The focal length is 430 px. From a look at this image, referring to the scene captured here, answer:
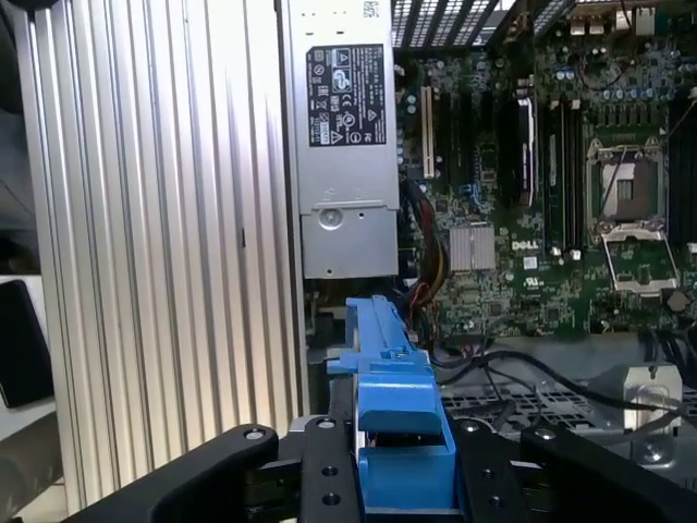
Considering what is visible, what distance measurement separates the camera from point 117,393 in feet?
1.569

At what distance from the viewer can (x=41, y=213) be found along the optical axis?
478mm

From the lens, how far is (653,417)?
0.356 metres

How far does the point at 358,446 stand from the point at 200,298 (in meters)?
0.402

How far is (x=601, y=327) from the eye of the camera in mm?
432

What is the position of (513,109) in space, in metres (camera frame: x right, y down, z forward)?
(0.143, -0.137, 0.371)

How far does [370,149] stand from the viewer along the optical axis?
287 millimetres

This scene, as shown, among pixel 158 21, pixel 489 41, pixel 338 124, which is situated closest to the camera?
pixel 338 124

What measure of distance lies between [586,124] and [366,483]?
0.445 metres

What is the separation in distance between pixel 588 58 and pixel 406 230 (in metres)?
0.249

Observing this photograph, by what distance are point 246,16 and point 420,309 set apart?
1.163 feet

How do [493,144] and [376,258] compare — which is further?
[493,144]

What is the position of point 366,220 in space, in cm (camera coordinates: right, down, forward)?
(1.2, -3.2, 29.1)

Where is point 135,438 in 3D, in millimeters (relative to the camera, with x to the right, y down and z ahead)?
(-240, 193, 482)

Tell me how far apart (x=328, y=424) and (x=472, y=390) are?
14.84 inches

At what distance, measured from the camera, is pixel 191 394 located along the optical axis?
1.571ft

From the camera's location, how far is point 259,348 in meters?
0.475

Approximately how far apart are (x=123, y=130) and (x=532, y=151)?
41.3 centimetres

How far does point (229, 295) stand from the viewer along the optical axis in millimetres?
474

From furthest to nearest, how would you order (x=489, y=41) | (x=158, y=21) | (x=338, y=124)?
1. (x=158, y=21)
2. (x=489, y=41)
3. (x=338, y=124)

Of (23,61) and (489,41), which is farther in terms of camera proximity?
(23,61)

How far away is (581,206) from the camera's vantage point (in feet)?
1.403

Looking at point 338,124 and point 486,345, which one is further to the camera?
point 486,345
